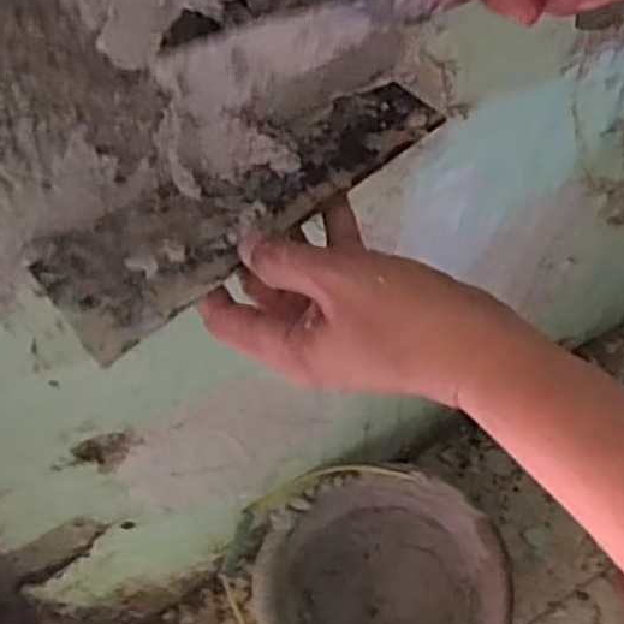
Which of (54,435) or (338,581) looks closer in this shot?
(54,435)

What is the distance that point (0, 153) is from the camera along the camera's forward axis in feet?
1.225

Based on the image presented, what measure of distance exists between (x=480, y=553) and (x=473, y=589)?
5.6 cm

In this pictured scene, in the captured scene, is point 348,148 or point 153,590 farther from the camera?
point 153,590

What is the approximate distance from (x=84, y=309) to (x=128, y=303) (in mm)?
20

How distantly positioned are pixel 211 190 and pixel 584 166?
402mm

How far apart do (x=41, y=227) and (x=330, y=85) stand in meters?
0.167

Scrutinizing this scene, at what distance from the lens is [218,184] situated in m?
0.435

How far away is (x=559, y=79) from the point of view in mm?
573

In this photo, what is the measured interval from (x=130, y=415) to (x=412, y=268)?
13.70 inches

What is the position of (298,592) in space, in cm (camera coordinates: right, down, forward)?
(-1.8, 37.1, 110.1)

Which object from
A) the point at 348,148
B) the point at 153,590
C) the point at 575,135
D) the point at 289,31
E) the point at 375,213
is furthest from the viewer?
the point at 153,590

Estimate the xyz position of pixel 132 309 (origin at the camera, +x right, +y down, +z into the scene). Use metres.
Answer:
(-0.082, -0.001, 0.394)

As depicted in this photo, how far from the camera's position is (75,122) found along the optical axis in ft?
1.273

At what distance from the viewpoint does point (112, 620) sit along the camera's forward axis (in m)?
1.029

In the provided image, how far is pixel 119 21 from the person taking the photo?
0.360 m

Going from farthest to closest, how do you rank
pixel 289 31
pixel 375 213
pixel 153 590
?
pixel 153 590
pixel 375 213
pixel 289 31

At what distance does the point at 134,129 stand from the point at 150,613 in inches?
34.34

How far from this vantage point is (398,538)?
3.724 ft

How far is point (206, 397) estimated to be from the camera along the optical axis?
2.222 ft

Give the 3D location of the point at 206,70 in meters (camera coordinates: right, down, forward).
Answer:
(-0.046, -0.105, 0.383)

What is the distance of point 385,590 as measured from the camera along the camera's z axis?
3.679 ft

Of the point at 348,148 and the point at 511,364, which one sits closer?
the point at 511,364
